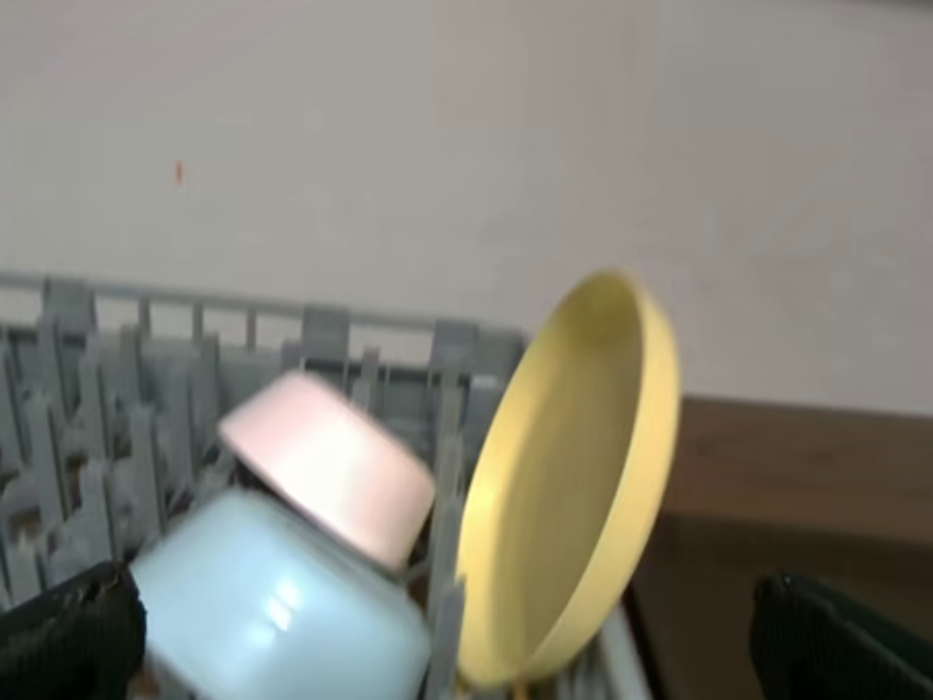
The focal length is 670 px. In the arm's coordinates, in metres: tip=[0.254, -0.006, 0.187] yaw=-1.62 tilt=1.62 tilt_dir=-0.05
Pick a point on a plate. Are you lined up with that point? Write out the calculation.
Plate: at (570, 490)
Spot straight below the gripper: below the image
Error right in the image: about 0.076 m
Error up in the image: about 0.197 m
Image right, in the arm's axes = (cos(yaw), sin(yaw)) = (cos(-1.62), sin(-1.62)) = (-0.049, -0.999)
Image up, in the arm's axes = (-sin(yaw), cos(yaw)) = (0.999, -0.049)
Move = error right * image right + error up * image up = 0.076 * (-0.049, -0.999) + 0.197 * (0.999, -0.049) = (0.193, -0.086) m
Target = tip + move = (0.254, -0.006) + (0.193, -0.086) = (0.447, -0.092) m
Length of the move = sqrt(0.193^2 + (-0.086)^2) = 0.211 m
Lined up (within 0.02 m)? 0.211 >= 0.02, so no
